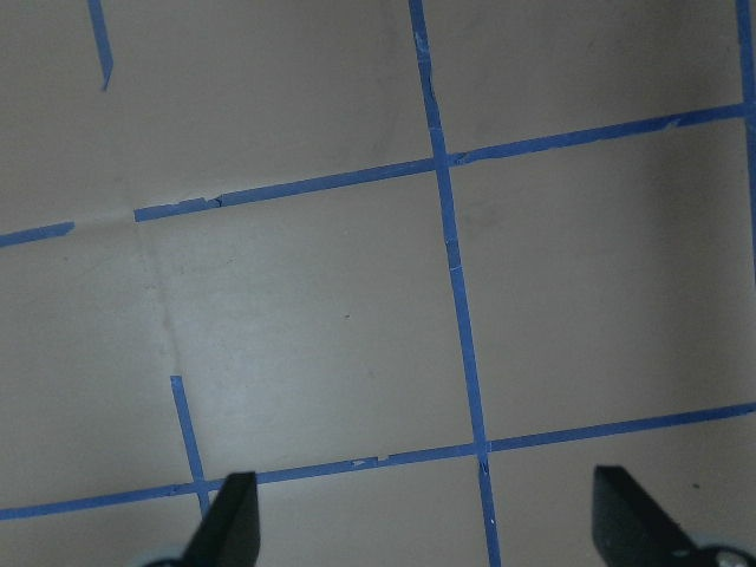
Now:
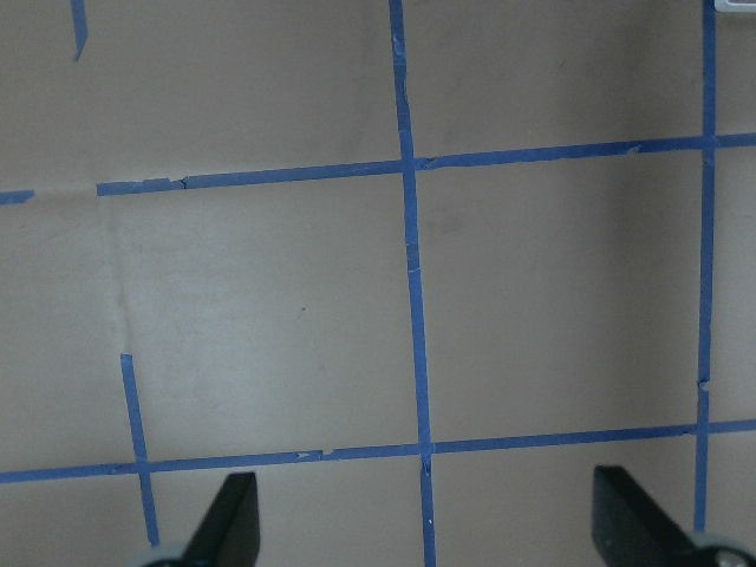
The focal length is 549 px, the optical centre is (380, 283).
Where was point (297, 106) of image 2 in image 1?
[324, 114]
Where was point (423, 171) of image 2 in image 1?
[457, 167]
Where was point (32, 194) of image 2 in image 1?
[72, 226]
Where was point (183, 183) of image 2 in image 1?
[218, 201]
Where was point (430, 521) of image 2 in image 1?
[492, 521]
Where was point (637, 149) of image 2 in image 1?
[676, 123]
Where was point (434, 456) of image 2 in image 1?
[490, 455]
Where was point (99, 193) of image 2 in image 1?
[137, 218]
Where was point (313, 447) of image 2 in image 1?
[368, 454]
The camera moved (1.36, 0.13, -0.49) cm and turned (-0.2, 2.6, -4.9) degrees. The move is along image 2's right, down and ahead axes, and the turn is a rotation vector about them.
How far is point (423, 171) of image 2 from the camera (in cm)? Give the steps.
In image 1: (457, 167)
Lens distortion: small
Corrected for the turn = (457, 167) rotated by (0.2, -2.6, 4.9) degrees = (441, 172)
Parallax in x = 441 - 423 = 18 px
Pixels from centre = 441 - 380 = 61 px
Depth = (focal length · move right - pixels from centre · move ahead) / parallax = (549 · 1.36 - 61 · (-0.49)) / 18 = (746.64 - (-29.89)) / 18 = 776.53 / 18 = 43.1 cm
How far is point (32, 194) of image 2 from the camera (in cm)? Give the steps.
In image 1: (72, 226)
Lens distortion: small
Corrected for the turn = (72, 226) rotated by (0.2, -2.6, 4.9) degrees = (45, 195)
Parallax in x = 45 - 32 = 13 px
Pixels from centre = 45 - 380 = -335 px
Depth = (focal length · move right - pixels from centre · move ahead) / parallax = (549 · 1.36 - (-335) · (-0.49)) / 13 = (746.64 - 164.15) / 13 = 582.49 / 13 = 44.8 cm
